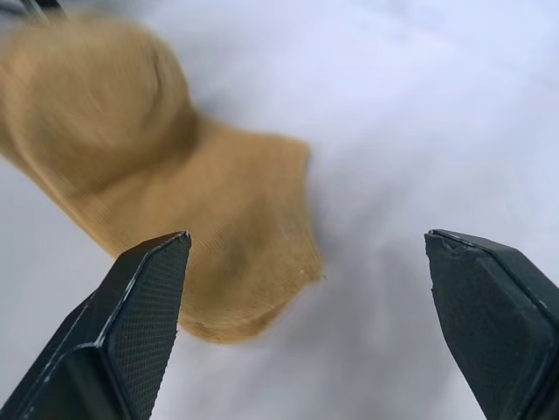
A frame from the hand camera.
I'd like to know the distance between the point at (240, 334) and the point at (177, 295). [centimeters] 3.3 centimeters
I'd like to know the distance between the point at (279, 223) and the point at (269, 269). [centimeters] 2.1 centimeters
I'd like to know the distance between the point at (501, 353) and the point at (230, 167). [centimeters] 11.8 centimeters
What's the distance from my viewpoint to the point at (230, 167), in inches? 6.0 inches
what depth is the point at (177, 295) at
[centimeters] 9.1 centimeters
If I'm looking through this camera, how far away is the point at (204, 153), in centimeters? 15.6 centimeters
